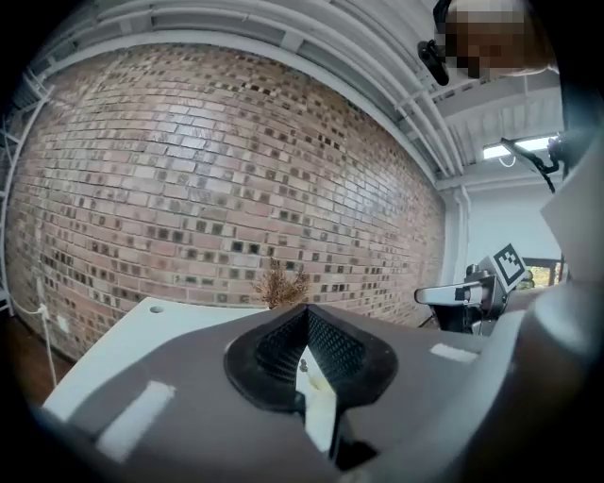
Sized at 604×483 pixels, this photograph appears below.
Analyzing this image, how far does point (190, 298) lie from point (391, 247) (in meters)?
1.407

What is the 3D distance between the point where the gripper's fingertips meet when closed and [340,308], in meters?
0.894

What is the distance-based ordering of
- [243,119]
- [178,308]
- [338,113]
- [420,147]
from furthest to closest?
1. [420,147]
2. [338,113]
3. [243,119]
4. [178,308]

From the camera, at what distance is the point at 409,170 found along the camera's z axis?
1.318m

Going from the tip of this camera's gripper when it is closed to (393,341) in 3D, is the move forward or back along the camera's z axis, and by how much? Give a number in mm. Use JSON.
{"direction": "back", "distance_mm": 64}

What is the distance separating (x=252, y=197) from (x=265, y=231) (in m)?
0.168

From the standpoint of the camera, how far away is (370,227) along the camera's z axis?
0.976 m

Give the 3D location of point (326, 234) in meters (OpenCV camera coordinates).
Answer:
(0.127, -0.025, 0.800)

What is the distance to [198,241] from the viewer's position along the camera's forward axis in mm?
517

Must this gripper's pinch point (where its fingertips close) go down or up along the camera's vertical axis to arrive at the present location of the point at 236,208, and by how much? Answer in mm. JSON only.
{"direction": "up", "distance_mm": 185}

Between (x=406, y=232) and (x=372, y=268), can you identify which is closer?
(x=372, y=268)

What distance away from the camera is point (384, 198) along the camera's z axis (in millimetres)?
1058

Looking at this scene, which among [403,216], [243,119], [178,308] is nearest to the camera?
[178,308]

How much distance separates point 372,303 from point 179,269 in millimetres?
1269

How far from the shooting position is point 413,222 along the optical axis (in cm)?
133.7

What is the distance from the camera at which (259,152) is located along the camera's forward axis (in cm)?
61.5

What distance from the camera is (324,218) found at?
792 mm

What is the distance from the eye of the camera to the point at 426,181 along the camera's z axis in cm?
159.5

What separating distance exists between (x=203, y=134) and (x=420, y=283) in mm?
2499

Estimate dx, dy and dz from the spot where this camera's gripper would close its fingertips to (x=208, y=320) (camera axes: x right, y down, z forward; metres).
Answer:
(-0.370, 0.257, 0.328)

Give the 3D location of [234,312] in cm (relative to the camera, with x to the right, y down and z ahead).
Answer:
(-30.1, 32.3, 54.5)

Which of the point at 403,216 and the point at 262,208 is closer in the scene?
the point at 262,208

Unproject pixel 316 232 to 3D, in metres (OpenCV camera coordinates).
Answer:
(0.071, -0.035, 0.772)

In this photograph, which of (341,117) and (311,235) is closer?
(311,235)

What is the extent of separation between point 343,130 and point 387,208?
70.1cm

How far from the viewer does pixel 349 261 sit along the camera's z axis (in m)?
0.890

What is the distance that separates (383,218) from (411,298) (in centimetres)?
118.9
